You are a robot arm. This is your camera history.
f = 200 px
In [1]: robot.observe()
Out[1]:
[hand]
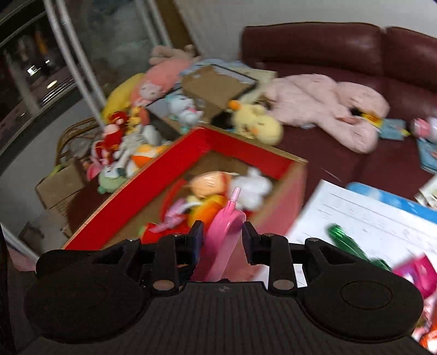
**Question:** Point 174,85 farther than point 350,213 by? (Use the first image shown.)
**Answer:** 65.9 cm.

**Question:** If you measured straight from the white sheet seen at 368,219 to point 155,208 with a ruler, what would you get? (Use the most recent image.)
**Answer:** 50.6 cm.

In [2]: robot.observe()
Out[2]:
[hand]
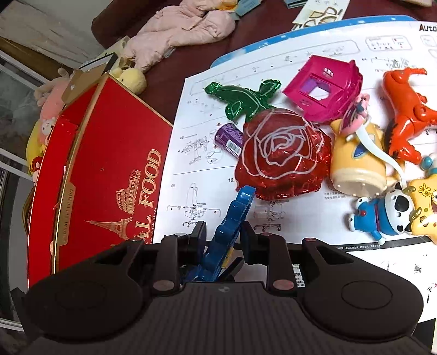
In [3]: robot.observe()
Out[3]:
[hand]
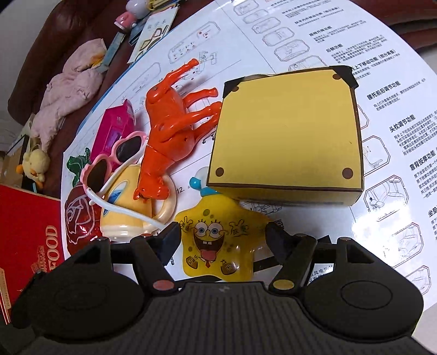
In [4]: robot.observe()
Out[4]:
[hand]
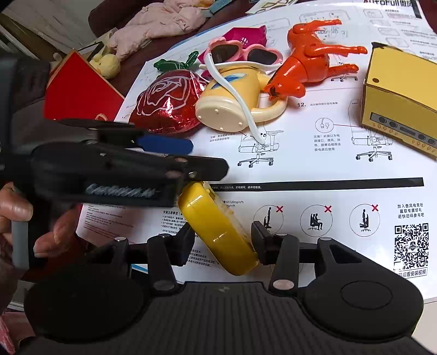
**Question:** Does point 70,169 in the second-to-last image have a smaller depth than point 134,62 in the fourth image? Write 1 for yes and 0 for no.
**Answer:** 1

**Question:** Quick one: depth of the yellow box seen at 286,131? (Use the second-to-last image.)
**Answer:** 12.7 cm.

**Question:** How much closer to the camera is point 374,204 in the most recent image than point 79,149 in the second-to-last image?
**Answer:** 28.1 cm.

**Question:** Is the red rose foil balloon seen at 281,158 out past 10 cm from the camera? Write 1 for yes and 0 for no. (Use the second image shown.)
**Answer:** 1

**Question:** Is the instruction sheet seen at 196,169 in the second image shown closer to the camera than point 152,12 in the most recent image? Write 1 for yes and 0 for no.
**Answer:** 1

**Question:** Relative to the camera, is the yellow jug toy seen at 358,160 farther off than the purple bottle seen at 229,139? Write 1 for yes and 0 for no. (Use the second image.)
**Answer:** 0

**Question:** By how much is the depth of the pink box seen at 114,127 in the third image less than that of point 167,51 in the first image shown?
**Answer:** 85.5 cm.

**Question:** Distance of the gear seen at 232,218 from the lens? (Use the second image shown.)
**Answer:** 13.2 cm.

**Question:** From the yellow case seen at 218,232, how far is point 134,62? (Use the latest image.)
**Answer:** 79.9 cm.

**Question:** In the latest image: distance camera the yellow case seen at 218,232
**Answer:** 11.8 cm.

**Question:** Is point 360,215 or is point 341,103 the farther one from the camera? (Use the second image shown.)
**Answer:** Point 341,103.

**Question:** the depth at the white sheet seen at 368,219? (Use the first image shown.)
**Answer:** 40.1 cm.

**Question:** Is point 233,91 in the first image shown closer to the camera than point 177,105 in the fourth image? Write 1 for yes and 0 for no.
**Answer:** 0

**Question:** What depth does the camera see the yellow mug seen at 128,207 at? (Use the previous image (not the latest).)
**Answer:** 20.7 cm.

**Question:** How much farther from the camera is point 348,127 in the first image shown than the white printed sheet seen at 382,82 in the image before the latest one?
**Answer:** 49.1 cm.

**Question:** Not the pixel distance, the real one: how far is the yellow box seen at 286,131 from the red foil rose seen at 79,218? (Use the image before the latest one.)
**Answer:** 27.4 cm.

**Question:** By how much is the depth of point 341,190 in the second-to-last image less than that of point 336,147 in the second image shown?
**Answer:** 10.9 cm.

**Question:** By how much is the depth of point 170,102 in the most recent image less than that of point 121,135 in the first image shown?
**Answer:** 59.4 cm.

